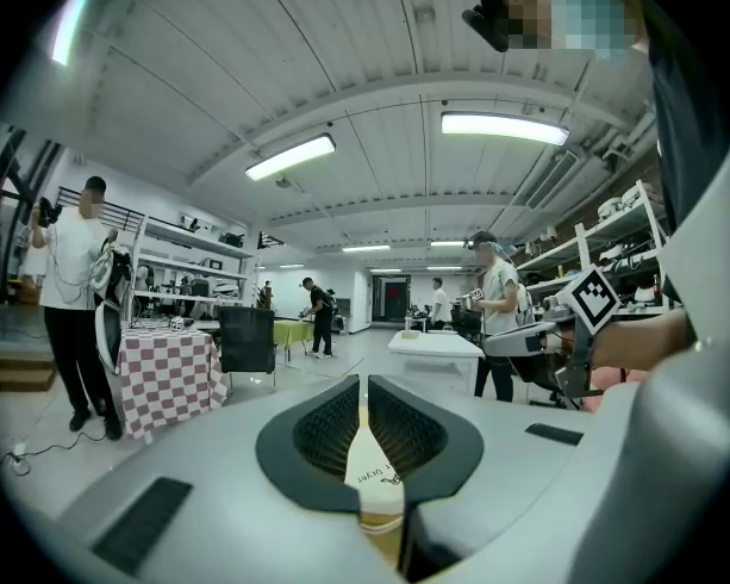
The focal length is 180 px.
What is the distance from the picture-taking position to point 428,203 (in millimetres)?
2809

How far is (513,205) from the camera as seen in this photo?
7.701 ft

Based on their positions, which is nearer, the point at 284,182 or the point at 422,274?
the point at 284,182

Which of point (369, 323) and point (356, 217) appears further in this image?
point (369, 323)

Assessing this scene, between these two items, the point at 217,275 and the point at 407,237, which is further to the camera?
the point at 407,237

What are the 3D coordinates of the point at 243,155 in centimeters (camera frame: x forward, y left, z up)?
(178.0, 162.5, 183.9)

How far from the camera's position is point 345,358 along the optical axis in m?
3.47

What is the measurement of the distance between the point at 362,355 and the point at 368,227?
9.758ft

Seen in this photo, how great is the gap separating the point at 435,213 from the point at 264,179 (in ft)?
10.58

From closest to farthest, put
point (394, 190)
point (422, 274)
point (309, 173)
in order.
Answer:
point (309, 173) < point (394, 190) < point (422, 274)

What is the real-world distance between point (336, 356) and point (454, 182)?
12.424ft

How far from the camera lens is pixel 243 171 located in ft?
6.85

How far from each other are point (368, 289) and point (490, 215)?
12.872ft

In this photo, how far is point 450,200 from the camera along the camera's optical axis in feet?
8.84

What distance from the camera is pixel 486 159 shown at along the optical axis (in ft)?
5.86

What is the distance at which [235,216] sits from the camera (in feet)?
9.66

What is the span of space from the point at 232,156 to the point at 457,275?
19.385ft

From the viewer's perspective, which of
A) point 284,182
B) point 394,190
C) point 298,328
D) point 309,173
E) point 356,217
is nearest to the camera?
point 284,182

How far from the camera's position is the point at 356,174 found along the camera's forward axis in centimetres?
240.5

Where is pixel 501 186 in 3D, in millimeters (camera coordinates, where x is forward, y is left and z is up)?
(2230, -2193, 1672)

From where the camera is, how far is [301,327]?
3300 millimetres

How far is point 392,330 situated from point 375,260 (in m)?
2.40

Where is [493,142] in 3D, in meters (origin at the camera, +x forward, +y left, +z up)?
(1.499, -1.546, 1.774)
